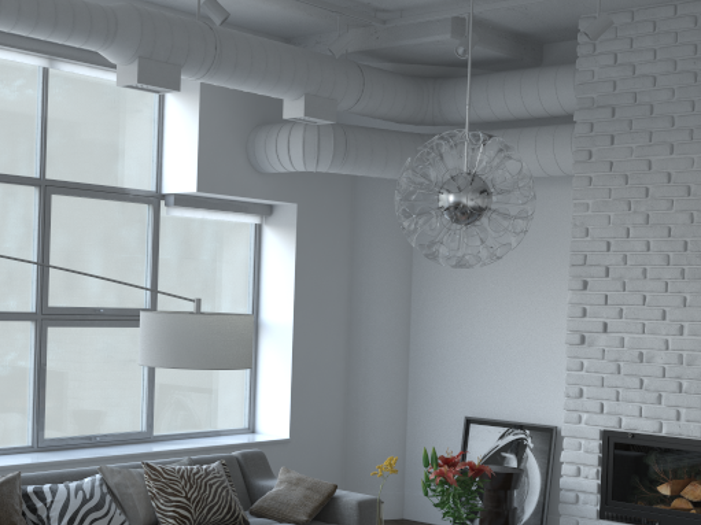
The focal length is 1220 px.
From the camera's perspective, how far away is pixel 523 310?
805cm

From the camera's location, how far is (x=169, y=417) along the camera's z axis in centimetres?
2884

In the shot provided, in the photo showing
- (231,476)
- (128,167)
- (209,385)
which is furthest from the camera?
(209,385)

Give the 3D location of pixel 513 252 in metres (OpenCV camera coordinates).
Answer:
(1.07, -0.06, 8.12)

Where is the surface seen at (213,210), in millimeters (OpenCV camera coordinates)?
(-888, -337, 7849)

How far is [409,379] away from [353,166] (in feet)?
5.70

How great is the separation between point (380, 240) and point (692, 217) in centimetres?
241

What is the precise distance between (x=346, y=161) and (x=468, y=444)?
2.10 m

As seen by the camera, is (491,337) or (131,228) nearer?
(491,337)

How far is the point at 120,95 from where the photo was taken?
27.5 m

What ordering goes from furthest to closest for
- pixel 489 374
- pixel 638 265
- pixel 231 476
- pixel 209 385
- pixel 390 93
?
pixel 209 385 > pixel 489 374 > pixel 390 93 > pixel 638 265 > pixel 231 476

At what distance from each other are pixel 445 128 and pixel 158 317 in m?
4.47

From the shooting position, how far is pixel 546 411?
790cm

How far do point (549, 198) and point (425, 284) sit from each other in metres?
1.10

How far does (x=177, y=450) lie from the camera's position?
727 cm

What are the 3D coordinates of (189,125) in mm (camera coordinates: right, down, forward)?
(-987, -842, 7466)

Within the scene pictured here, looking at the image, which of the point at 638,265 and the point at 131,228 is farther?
the point at 131,228

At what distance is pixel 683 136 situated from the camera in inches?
268

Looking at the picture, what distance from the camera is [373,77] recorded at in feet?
24.8

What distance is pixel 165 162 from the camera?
7593mm

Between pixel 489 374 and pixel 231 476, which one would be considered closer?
pixel 231 476

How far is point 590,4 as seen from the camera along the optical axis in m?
6.99

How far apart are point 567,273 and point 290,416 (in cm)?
203
